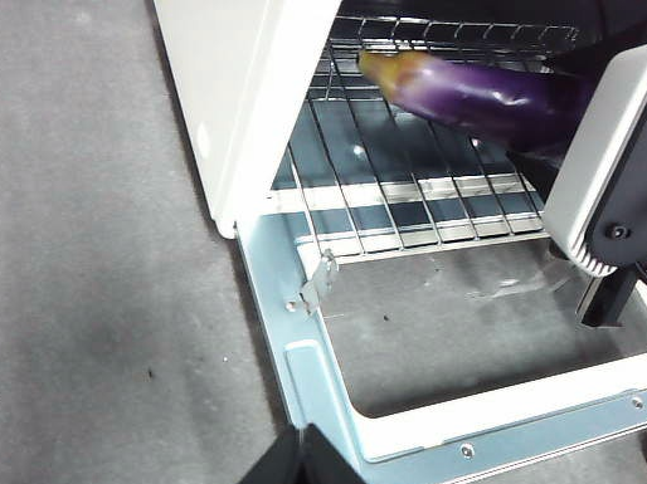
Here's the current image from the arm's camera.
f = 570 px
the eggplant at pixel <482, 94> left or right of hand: right
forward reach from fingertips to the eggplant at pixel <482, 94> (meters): 0.178
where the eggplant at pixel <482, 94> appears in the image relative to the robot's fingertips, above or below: above
